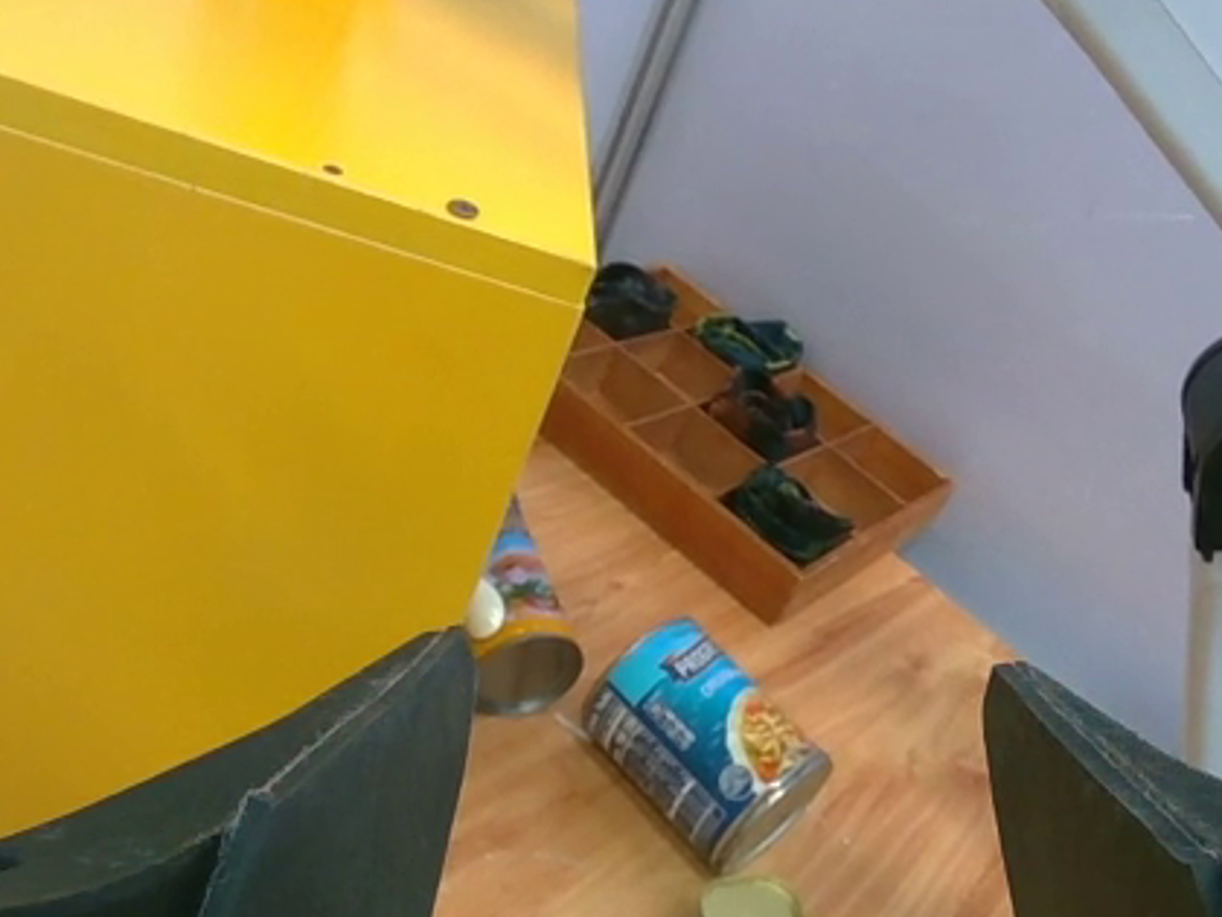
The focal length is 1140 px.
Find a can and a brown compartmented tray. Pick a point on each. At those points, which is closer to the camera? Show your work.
Can: pixel (685, 720), depth: about 58.2 cm
Brown compartmented tray: pixel (644, 385), depth: about 90.2 cm
Comparison: 58.2 < 90.2
Closer to the camera: can
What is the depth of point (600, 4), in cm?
94.1
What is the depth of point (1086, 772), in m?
0.103
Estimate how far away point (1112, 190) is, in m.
0.840
